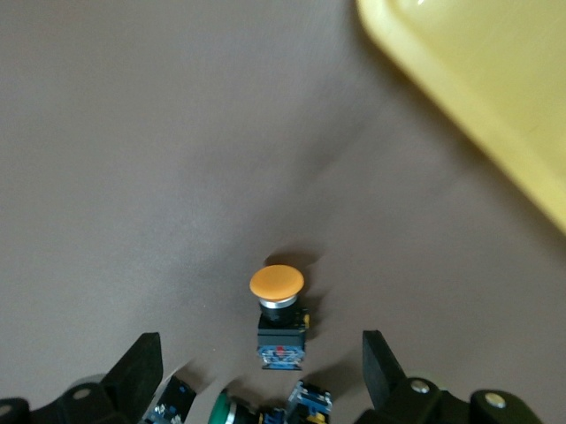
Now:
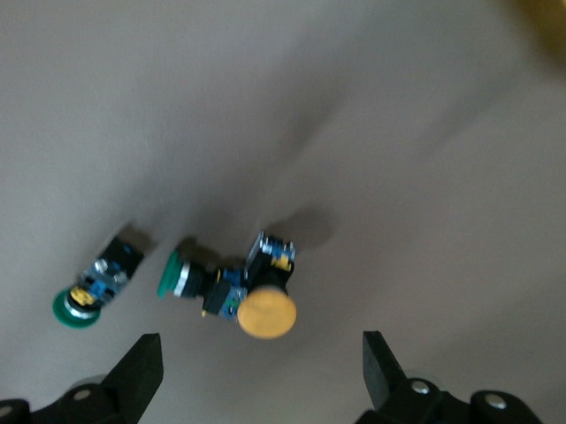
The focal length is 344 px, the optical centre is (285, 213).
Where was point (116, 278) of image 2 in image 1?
[172, 422]
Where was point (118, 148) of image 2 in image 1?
[181, 308]
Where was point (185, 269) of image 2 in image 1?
[231, 413]
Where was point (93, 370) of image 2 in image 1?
out of view
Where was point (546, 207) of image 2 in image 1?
out of view
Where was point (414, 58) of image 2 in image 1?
[433, 246]
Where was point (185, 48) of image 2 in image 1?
[239, 239]
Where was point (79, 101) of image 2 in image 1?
[154, 274]
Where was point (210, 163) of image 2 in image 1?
[256, 323]
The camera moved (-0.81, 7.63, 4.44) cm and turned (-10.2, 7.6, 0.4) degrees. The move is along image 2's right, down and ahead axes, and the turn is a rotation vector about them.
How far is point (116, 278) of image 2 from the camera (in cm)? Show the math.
In image 1: (172, 422)
Lens distortion: small
Without the rotation = (172, 422) rotated by (10.2, -7.6, -0.4) degrees = (133, 355)
Disparity in y = 355 - 278 = 77 px
Pixels from centre = 355 - 213 = 142 px
Depth = (focal length * move down - pixels from centre * move ahead) / disparity = (344 * 7.63 - 142 * 4.44) / 77 = (2624.72 - 630.48) / 77 = 1994.24 / 77 = 25.9 cm
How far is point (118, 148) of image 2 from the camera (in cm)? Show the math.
In image 1: (181, 308)
Lens distortion: small
Without the rotation = (181, 308) rotated by (10.2, -7.6, -0.4) degrees = (134, 248)
Disparity in y = 248 - 148 = 100 px
Pixels from centre = 248 - 213 = 35 px
Depth = (focal length * move down - pixels from centre * move ahead) / disparity = (344 * 7.63 - 35 * 4.44) / 100 = (2624.72 - 155.4) / 100 = 2469.32 / 100 = 24.7 cm
